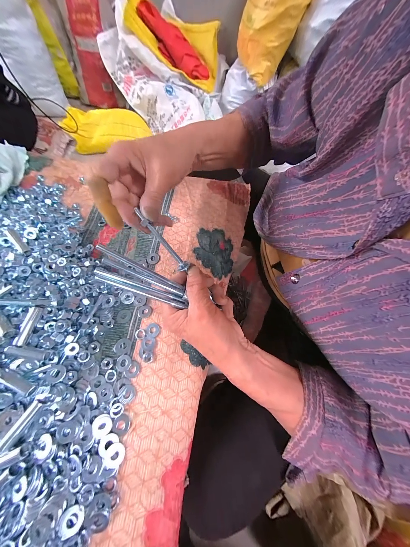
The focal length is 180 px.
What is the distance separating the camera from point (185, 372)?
0.740 feet

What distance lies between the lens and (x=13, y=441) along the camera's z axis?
17.9 centimetres

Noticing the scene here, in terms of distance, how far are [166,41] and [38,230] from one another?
1493 mm

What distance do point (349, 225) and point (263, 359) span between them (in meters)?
0.17

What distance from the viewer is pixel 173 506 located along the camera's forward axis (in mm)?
183

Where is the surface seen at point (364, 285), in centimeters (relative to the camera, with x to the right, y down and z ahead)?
(16.2, 1.2, 18.4)

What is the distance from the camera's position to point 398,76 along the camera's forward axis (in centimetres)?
13.4

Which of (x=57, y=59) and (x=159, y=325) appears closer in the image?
(x=159, y=325)

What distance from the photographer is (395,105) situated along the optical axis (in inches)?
4.84

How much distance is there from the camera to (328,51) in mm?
202

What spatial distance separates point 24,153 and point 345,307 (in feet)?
1.96

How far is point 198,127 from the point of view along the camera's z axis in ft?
0.73

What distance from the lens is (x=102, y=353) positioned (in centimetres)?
23.3

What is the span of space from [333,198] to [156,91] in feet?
4.74

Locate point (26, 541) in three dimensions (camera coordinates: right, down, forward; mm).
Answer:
(-158, 238, 161)

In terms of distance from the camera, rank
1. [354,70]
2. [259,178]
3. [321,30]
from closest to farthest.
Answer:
[354,70] → [259,178] → [321,30]

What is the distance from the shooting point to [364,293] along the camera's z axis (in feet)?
0.61

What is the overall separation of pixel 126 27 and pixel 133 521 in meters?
1.72

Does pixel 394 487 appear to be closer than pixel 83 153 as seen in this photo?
Yes

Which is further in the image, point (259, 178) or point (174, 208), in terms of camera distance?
point (259, 178)

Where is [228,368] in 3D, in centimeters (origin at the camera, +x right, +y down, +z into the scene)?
(2.4, 9.7, 18.5)

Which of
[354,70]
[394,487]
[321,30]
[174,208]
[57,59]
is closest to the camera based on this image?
[354,70]

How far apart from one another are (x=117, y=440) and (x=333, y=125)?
39.6 cm
